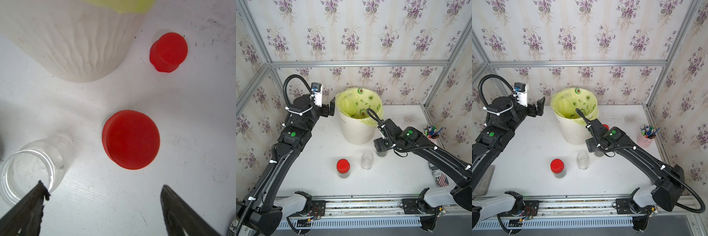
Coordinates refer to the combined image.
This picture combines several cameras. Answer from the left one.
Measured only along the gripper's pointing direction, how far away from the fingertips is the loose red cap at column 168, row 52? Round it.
0.23 meters.
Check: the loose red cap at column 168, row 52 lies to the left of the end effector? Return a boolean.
False
